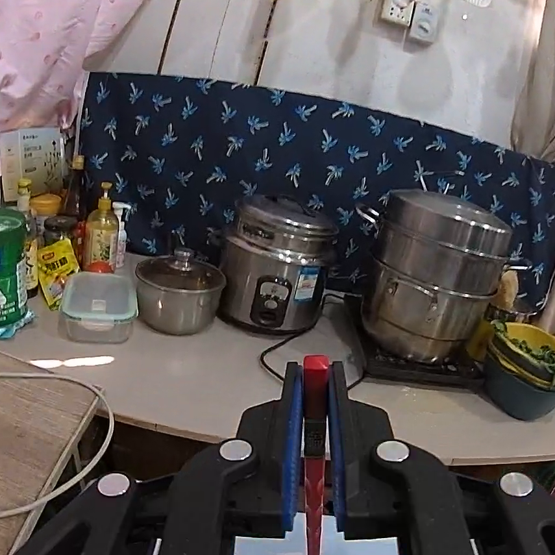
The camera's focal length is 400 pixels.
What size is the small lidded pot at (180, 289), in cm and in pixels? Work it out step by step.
Actual span ≈ 17.0 cm
Edge pixels: (177, 250), (185, 335)
Span in the image = √((185 - 177)² + (335 - 250)²) = 85 px
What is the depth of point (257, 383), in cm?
68.0
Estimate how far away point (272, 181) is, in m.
1.02
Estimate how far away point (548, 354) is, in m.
0.69
